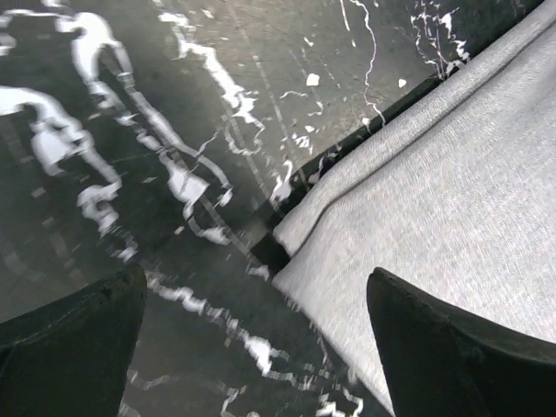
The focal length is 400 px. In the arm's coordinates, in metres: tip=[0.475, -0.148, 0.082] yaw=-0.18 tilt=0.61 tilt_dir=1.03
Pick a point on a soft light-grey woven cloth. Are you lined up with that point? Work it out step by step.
Soft light-grey woven cloth: at (491, 199)
Going straight down, the gripper lands at: (227, 223)
Error right in the image ~ 0.158 m
Error up in the image ~ 0.004 m
Image right, in the arm's axes = (cos(yaw), sin(yaw)) = (cos(-0.18), sin(-0.18)) = (0.984, -0.179)
Image up, in the arm's axes = (-sin(yaw), cos(yaw)) = (0.179, 0.984)
Move = error right * image right + error up * image up = 0.158 * (0.984, -0.179) + 0.004 * (0.179, 0.984) = (0.156, -0.024) m
New position = tip + move = (0.475, -0.148) + (0.156, -0.024) = (0.631, -0.172) m
Distance to move = sqrt(0.156**2 + (-0.024)**2) = 0.158 m
Lined up (within 0.02 m)? 0.158 >= 0.02, so no
